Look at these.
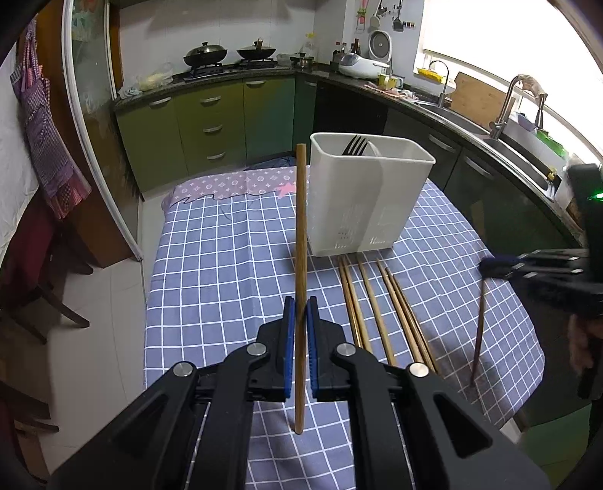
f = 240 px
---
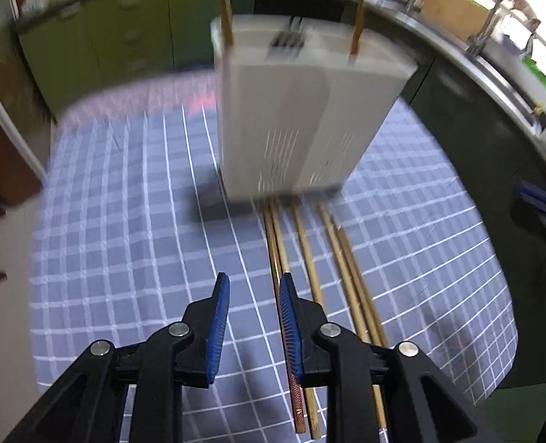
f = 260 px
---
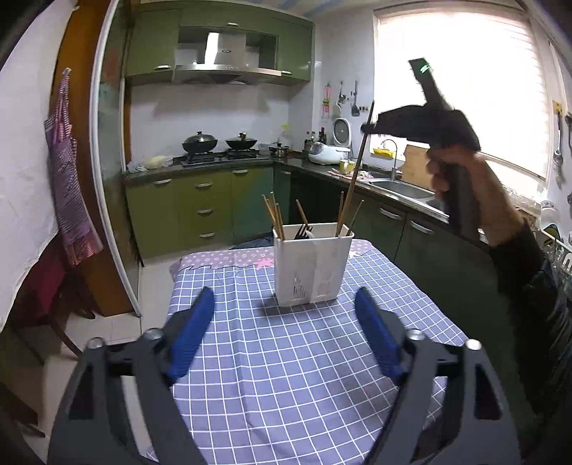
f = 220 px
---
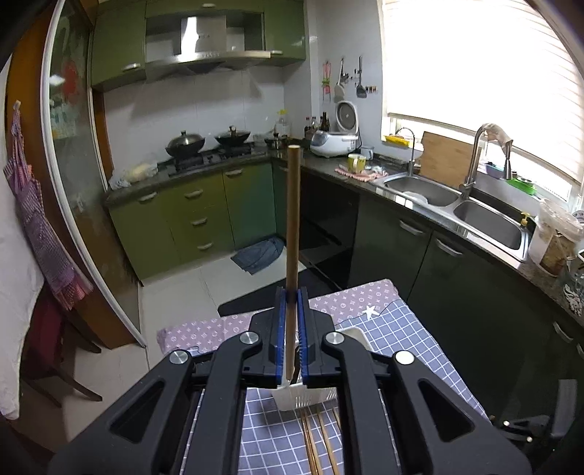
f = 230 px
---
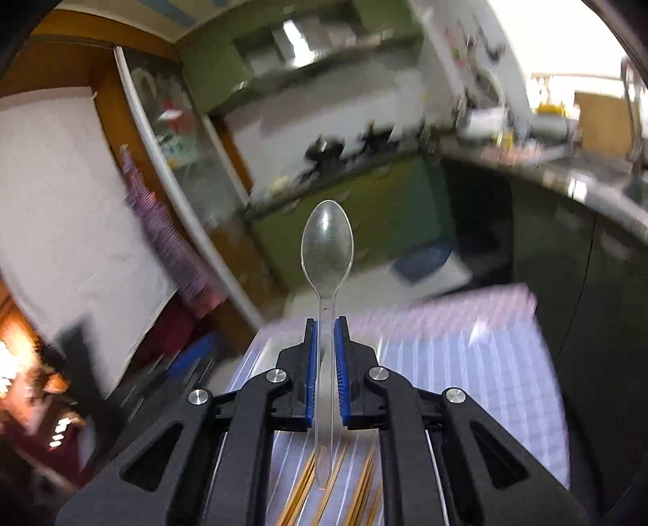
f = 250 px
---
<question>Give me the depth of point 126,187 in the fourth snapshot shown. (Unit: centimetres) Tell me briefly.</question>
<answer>Around 127.8 cm.</answer>
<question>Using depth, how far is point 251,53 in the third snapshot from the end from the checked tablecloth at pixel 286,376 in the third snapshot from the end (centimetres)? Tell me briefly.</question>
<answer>About 262.5 cm.</answer>
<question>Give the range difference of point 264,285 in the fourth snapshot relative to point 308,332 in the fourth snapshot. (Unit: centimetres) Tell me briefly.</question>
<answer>Around 150.6 cm, I think.</answer>
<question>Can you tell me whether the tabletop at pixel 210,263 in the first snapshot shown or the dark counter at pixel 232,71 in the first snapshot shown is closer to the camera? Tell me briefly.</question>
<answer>The tabletop, I think.</answer>
